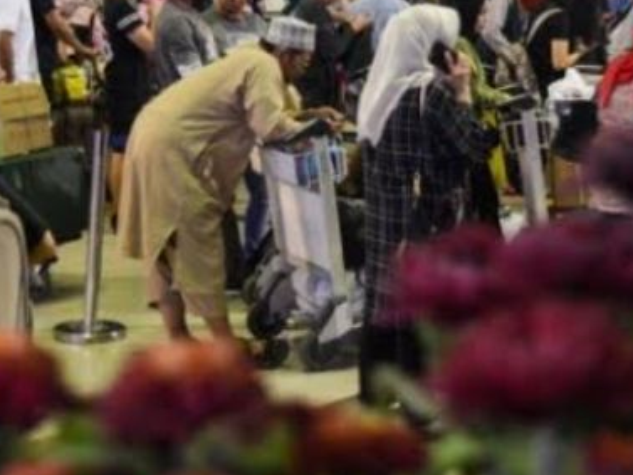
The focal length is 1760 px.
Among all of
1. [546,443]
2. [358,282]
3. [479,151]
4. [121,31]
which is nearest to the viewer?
[546,443]

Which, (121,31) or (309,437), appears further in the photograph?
(121,31)

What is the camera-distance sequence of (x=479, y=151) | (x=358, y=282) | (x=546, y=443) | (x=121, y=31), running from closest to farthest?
(x=546, y=443)
(x=479, y=151)
(x=358, y=282)
(x=121, y=31)

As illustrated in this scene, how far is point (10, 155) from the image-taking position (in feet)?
25.8

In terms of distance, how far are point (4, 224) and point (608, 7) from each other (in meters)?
10.7

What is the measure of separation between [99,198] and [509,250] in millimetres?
6912

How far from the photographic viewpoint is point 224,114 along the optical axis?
21.5ft

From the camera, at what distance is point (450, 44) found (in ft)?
18.9

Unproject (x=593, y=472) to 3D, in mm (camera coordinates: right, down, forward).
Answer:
(159, 135, 1011)

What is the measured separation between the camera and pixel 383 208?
5892 mm

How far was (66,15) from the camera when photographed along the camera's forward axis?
12.0 metres

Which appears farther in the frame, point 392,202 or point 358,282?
point 358,282

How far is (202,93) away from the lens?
21.4 feet

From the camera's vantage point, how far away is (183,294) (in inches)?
265

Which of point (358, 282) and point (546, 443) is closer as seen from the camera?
point (546, 443)

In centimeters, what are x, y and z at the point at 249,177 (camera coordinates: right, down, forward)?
(-33, -29, 855)

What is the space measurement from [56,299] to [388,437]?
24.8 feet

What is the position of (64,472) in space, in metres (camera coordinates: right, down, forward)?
(-0.15, 0.14, 1.08)

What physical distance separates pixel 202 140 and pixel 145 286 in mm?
2487

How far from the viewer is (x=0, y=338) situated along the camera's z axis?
1.24 metres

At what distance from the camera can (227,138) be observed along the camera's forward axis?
259 inches

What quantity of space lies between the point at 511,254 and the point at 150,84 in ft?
25.6

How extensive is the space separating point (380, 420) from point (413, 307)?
0.08m
